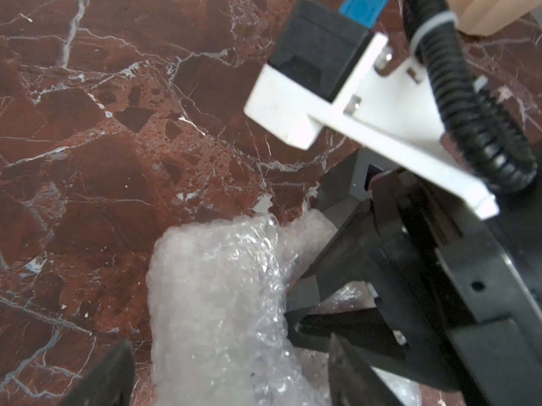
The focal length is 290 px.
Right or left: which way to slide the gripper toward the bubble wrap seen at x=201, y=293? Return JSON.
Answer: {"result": "left"}
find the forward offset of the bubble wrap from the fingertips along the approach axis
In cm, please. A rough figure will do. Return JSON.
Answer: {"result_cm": 3}
